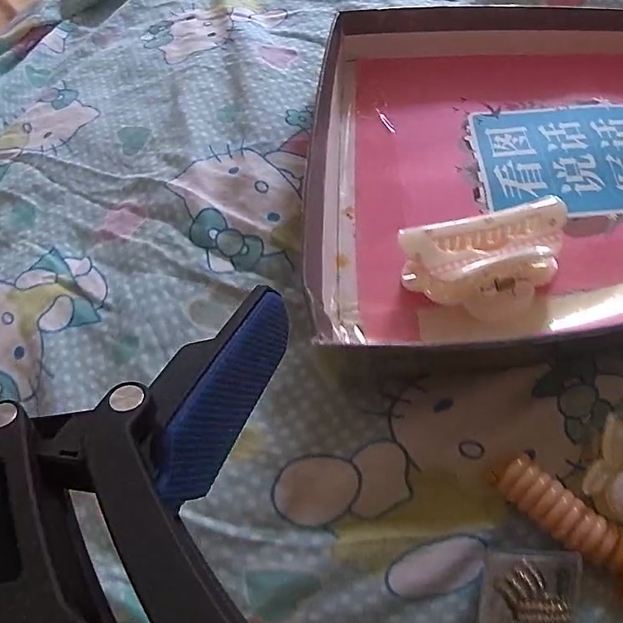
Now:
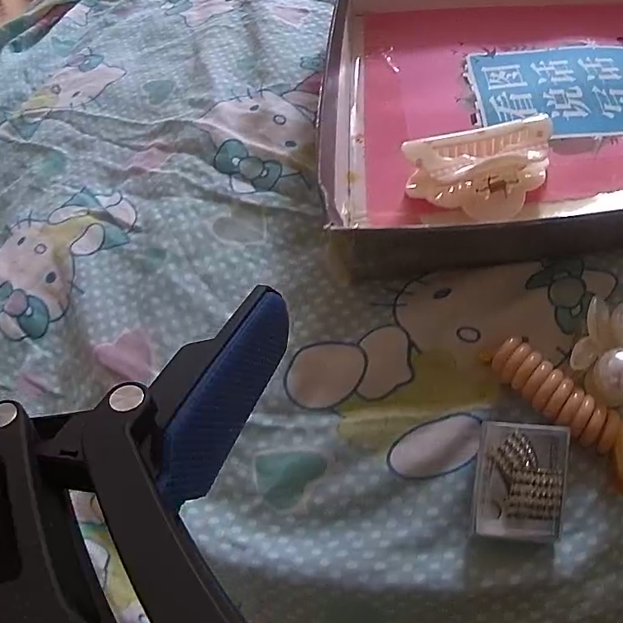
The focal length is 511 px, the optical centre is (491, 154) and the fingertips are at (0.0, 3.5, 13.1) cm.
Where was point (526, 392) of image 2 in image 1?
[534, 514]
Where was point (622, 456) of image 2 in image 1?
out of view
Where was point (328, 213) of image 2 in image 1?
[315, 319]
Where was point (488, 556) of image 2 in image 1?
out of view
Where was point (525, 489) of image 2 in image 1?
[533, 617]
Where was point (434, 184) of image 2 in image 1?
[434, 280]
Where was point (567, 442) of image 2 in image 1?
[577, 568]
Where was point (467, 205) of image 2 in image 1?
[469, 302]
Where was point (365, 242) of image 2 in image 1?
[357, 354]
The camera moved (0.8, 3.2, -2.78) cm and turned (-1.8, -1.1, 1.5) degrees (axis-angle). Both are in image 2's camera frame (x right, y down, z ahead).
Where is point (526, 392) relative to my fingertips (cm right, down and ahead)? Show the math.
In image 1: (534, 514)
Lens distortion: too large to triangulate
Depth ≈ 17.7 cm
Right of the camera ≈ 1.3 cm
Down from the camera ≈ 9.0 cm
Offset = (right, down, depth) - fingertips = (1.3, 9.0, 17.7) - (0.0, 3.5, 13.1) = (1.3, 5.5, 4.6) cm
Would closing now pinch that exact spot? no
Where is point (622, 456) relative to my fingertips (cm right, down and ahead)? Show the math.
In image 1: out of view, so can't triangulate
Depth ≈ 15.9 cm
Right of the camera ≈ 4.8 cm
Down from the camera ≈ 11.1 cm
Offset = (right, down, depth) - fingertips = (4.8, 11.1, 15.9) - (0.0, 3.5, 13.1) = (4.8, 7.6, 2.8) cm
Would closing now pinch that exact spot? no
